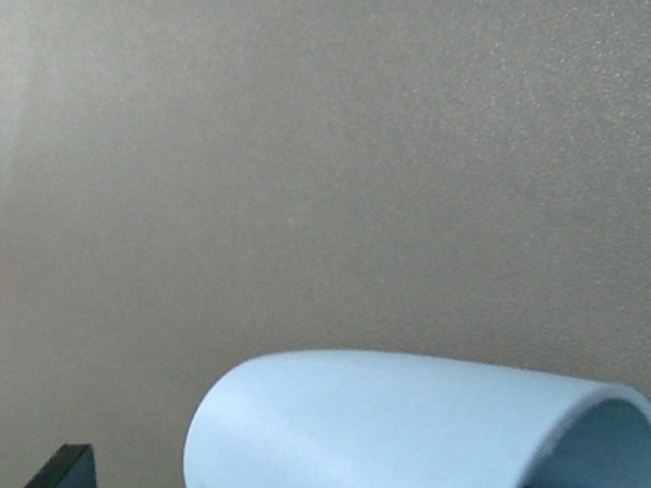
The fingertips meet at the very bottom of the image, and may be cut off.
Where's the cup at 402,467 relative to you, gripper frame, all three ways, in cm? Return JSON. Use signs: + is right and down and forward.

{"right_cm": 2.4, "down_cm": -2.7, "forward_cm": -4.9}

